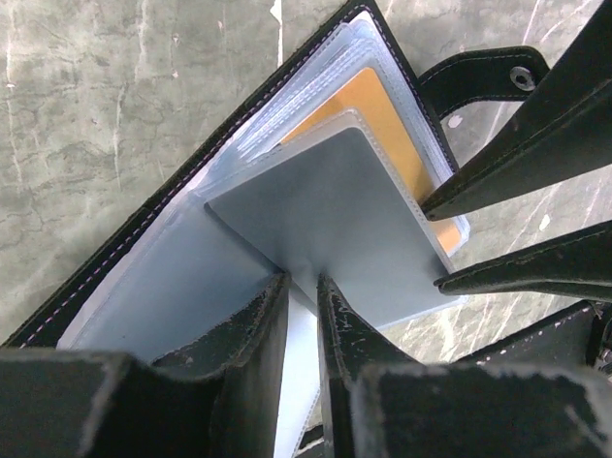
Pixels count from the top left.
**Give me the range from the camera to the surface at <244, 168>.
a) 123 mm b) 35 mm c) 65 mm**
a

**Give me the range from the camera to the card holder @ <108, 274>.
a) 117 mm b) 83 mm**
a

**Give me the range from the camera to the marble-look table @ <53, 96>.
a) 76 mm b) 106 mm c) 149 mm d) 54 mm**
b

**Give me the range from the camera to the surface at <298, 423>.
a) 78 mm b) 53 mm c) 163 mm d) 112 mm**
c

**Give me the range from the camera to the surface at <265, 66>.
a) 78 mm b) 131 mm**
b

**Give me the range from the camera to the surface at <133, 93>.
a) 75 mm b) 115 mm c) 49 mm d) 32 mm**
b

